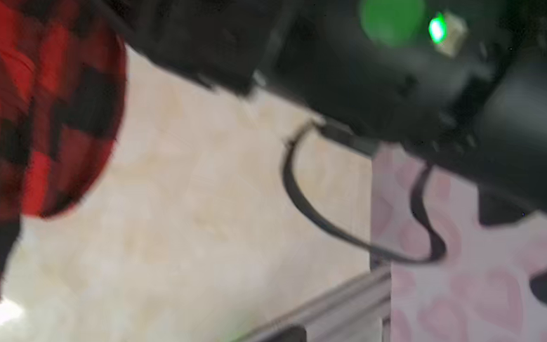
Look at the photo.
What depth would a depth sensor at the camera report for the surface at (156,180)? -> ~34.7 centimetres
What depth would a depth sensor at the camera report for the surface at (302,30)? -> ~12.9 centimetres
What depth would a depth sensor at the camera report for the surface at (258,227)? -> ~45.3 centimetres
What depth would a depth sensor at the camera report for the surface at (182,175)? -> ~36.9 centimetres
